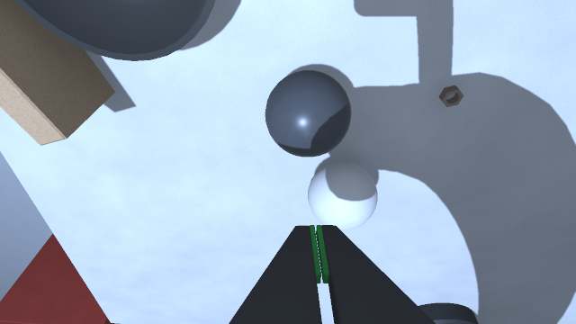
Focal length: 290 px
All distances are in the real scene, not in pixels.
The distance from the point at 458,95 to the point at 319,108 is 8.5 centimeters.
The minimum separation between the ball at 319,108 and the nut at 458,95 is 5.3 centimeters.
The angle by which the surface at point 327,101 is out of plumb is 39°.
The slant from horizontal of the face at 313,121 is 23°.
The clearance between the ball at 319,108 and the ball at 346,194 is 2.0 centimeters.
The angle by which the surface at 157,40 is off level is 63°.
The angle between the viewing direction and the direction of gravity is 40°.
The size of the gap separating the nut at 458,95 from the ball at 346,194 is 5.6 centimeters.
